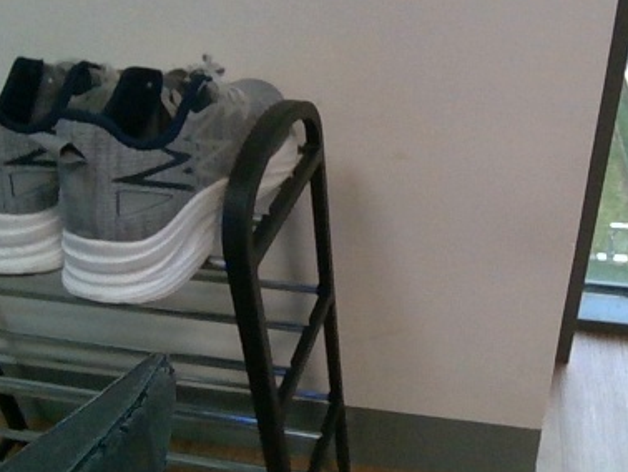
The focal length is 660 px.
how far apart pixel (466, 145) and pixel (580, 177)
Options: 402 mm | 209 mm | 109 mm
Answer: 109 mm
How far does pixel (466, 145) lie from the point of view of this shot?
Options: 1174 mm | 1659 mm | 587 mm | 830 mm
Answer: 587 mm
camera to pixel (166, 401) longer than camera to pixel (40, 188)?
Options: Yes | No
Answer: No
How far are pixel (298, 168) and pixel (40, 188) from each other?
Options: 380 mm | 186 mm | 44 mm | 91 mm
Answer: 186 mm
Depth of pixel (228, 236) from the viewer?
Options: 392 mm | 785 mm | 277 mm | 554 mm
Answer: 392 mm
